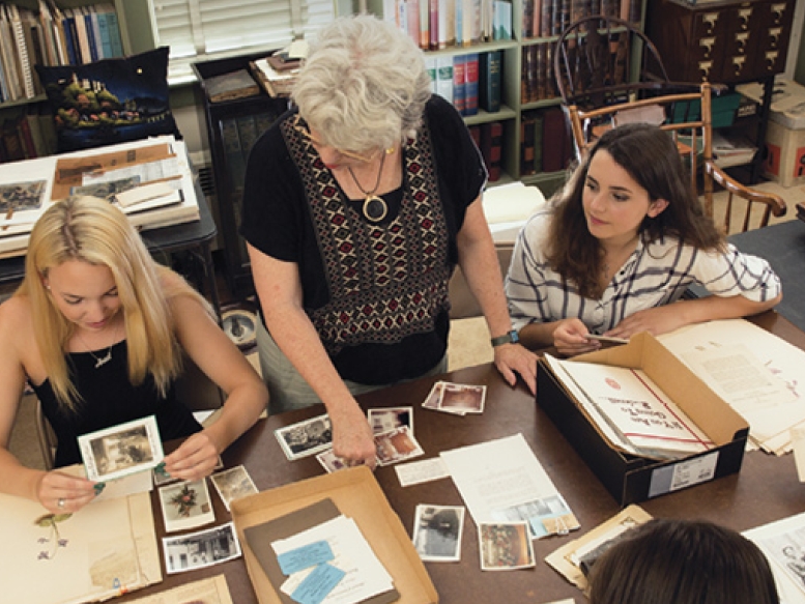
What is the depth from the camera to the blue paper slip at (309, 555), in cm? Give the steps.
Opposite edges: (279, 565), (331, 548)
Physical size across the view ≈ 9.0 cm
Size in the image = √((331 - 279)² + (565 - 548)²) = 55 px
Focal length ≈ 870 px
Distance from the camera = focal length · physical size / size in the image = 870 · 9.0 / 55 = 142.4 cm
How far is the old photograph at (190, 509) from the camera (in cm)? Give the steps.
Opposite edges: (161, 510), (211, 501)
Physical size across the view ≈ 9.3 cm
Size in the image = √((211 - 161)² + (510 - 501)²) = 51 px
Distance from the camera = focal length · physical size / size in the image = 870 · 9.3 / 51 = 158.6 cm
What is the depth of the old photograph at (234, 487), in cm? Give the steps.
Opposite edges: (217, 494), (251, 476)
Physical size across the view ≈ 7.1 cm
Size in the image = √((251 - 217)² + (494 - 476)²) = 38 px
Distance from the camera = focal length · physical size / size in the image = 870 · 7.1 / 38 = 162.6 cm
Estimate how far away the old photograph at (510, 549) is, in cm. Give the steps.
Opposite edges: (478, 546), (533, 546)
Physical size across the view ≈ 9.3 cm
Size in the image = 533 - 478 = 55 px
Distance from the camera = focal length · physical size / size in the image = 870 · 9.3 / 55 = 147.1 cm
